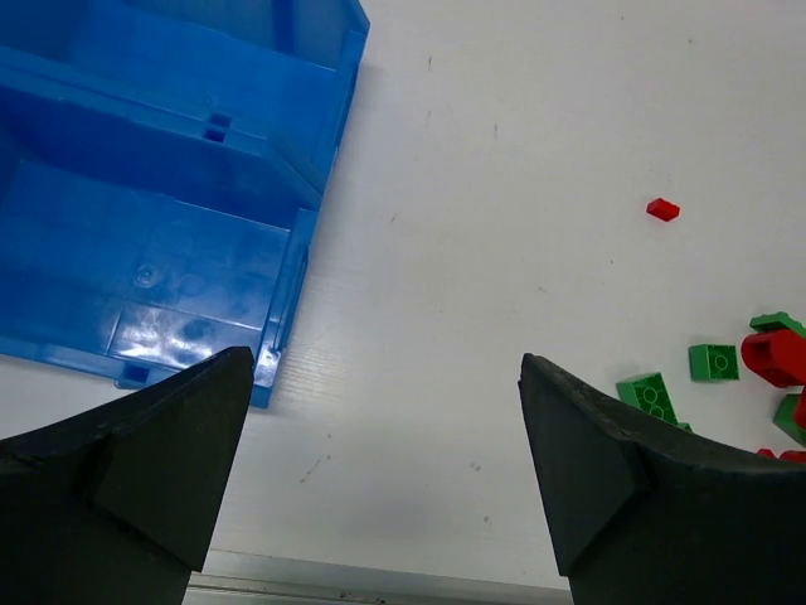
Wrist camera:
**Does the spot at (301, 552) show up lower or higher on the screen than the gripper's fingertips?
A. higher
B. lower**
B

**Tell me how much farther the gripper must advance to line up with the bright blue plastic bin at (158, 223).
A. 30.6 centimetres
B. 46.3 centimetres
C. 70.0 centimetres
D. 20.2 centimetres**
D

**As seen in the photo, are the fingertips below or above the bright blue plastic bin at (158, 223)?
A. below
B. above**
A

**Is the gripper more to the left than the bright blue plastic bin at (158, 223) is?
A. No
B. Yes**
A

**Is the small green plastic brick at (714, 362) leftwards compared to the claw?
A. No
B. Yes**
A

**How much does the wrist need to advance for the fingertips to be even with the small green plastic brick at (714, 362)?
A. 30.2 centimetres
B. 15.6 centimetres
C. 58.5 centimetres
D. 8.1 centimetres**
B

